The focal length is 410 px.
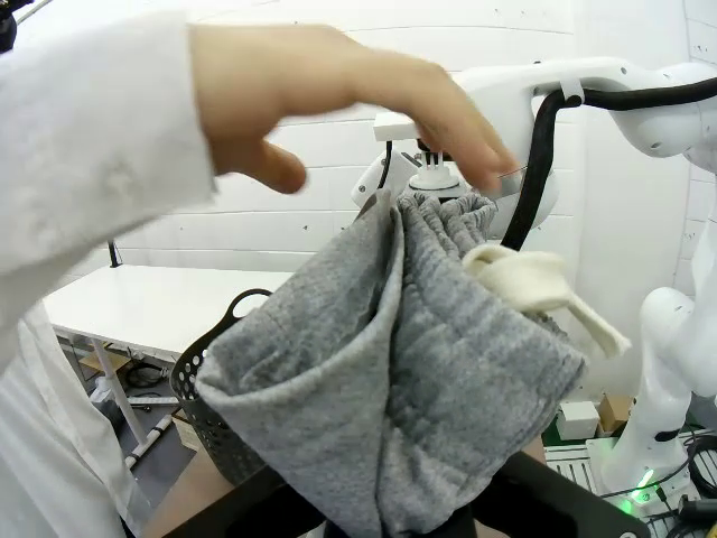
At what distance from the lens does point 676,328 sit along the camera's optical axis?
502 mm

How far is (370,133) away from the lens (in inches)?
64.69

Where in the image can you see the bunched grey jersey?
[392,371]

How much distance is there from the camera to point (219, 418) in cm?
45.4

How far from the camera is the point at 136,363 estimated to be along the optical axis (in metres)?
2.18

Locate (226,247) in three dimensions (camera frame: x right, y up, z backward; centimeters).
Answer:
(-63.1, 13.1, -189.6)

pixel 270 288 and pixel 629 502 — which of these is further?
pixel 270 288

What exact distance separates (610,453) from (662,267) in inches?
48.32

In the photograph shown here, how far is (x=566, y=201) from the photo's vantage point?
4.958 ft

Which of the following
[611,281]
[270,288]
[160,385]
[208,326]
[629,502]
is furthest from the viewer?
[160,385]

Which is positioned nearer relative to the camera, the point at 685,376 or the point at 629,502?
the point at 685,376

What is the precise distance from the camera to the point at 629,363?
1.63 meters

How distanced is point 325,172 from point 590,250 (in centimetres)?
120.2

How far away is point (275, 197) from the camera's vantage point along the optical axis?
1.78 metres

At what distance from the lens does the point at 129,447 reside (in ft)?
5.75

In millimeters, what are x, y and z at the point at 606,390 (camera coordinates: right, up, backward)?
(1236, -576, -1686)

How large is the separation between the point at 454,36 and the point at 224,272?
134.8cm

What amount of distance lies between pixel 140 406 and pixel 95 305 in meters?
1.11
